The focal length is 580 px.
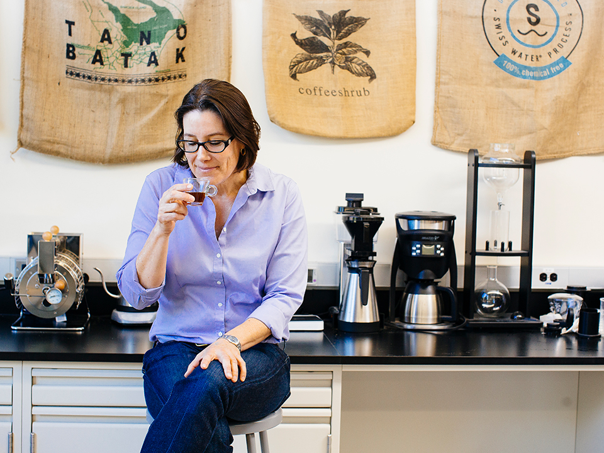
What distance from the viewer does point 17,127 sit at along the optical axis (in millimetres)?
2388

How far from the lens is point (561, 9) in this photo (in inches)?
98.1

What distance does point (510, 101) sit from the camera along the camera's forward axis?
97.9 inches

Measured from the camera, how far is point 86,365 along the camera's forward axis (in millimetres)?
1835

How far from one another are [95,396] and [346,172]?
1307mm

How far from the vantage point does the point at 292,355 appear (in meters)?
1.82

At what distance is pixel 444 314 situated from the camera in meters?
2.41

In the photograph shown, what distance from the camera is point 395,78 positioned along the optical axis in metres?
2.43

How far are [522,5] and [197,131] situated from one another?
167 centimetres

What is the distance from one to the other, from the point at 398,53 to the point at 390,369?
4.30 feet

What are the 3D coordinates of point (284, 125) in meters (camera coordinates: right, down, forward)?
(-0.07, -0.41, 2.38)

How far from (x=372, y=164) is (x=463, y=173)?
0.40 metres

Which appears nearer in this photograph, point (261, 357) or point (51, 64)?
point (261, 357)

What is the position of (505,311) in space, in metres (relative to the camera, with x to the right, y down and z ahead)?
(0.83, 0.35, 2.37)

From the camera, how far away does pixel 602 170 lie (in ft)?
8.44

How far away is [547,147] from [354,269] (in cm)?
105

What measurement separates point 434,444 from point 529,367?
80 centimetres

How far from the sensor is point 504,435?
2545 millimetres

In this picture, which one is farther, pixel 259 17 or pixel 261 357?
pixel 259 17

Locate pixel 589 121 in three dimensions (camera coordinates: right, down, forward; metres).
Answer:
(1.26, -0.46, 2.53)
